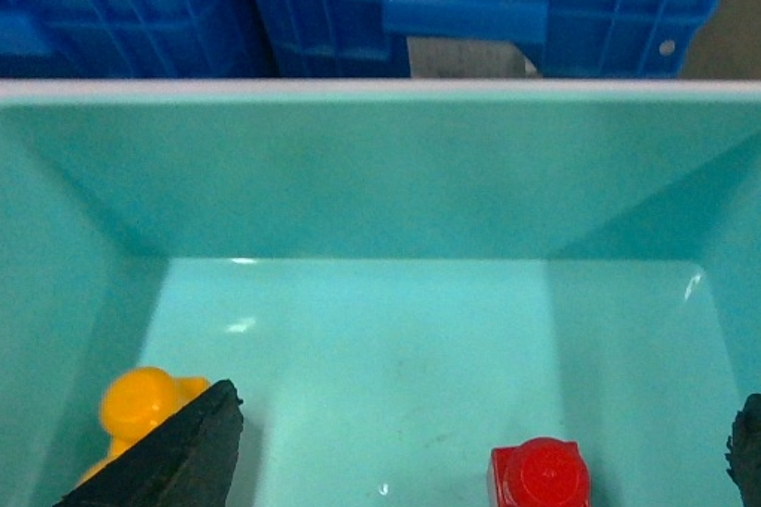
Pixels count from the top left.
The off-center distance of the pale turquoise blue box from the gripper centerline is 26 millimetres to the left.
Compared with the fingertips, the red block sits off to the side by 24 millimetres to the right.
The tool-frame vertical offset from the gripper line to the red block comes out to 80 millimetres down.
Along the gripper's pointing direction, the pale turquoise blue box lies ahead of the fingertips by 158 millimetres.
